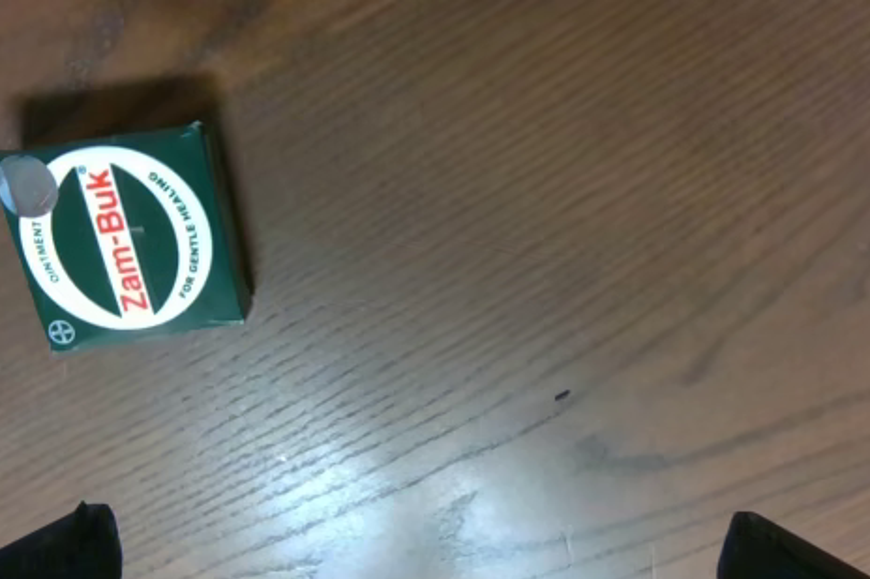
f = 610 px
To fit around the small box located at x=130, y=253, the fingers should spread 2.5 in.
The range from the camera to the small box located at x=130, y=253 is 7.2 in.
